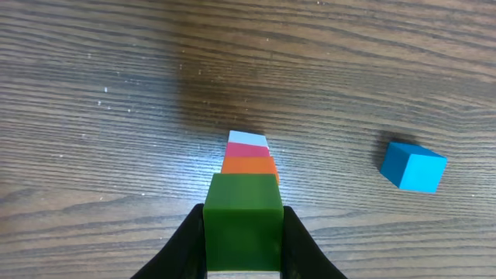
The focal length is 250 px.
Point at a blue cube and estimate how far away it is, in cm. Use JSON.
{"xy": [412, 166], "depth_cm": 16.4}
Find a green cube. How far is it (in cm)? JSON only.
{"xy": [242, 203], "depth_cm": 8.4}
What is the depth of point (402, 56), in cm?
16.9
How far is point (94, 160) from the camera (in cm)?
18.5
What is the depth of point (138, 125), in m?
0.179
